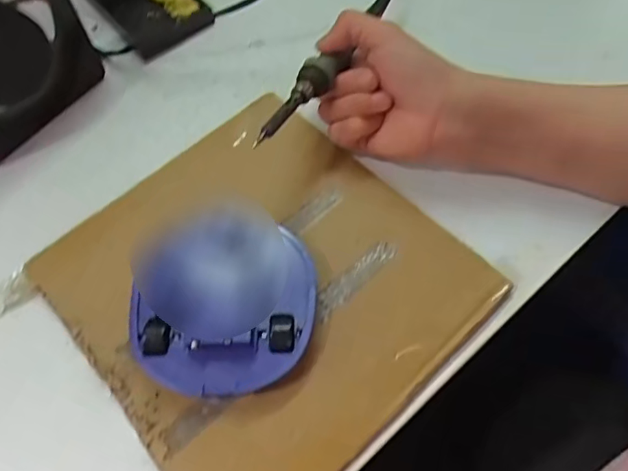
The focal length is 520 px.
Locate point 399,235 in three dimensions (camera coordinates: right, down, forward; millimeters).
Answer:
(55, 0, 340)

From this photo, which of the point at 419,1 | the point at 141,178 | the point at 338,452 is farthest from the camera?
the point at 419,1

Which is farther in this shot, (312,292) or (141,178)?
(141,178)

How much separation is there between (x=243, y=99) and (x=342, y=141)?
103 millimetres

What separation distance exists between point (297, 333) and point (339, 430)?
0.057 m

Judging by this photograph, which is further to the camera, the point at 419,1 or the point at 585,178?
the point at 419,1

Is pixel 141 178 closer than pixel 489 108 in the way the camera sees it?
No

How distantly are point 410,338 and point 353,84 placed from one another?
0.167 meters

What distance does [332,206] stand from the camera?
35.2cm

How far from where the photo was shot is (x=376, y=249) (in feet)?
1.096

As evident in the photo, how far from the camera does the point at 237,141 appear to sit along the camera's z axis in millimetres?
374

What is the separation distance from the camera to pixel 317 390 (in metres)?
0.293

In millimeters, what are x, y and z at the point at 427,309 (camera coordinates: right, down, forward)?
(68, 44, 312)

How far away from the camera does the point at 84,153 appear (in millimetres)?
395

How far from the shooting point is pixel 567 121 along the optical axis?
1.072ft

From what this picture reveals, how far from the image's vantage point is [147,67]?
16.93 inches

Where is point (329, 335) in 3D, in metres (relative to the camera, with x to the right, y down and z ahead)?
(0.009, 0.059, 0.309)

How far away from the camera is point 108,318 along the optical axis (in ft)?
1.043

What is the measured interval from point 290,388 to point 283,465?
39 millimetres

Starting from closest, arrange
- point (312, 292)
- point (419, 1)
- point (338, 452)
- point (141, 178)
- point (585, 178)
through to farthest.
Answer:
point (338, 452) → point (312, 292) → point (585, 178) → point (141, 178) → point (419, 1)

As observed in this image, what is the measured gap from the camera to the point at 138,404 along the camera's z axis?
0.964 feet

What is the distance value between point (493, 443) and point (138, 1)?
473mm

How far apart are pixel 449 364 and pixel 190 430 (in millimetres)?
149
